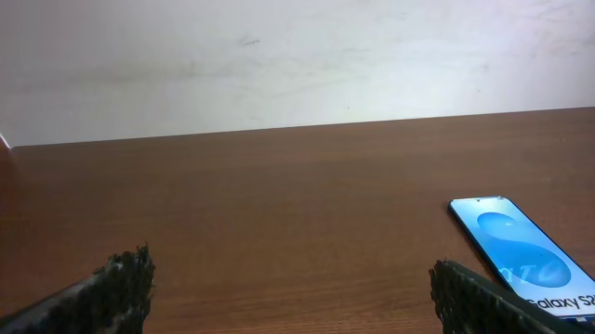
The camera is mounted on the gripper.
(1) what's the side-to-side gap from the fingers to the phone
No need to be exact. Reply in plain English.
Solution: Approximately 0.23 m to the right.
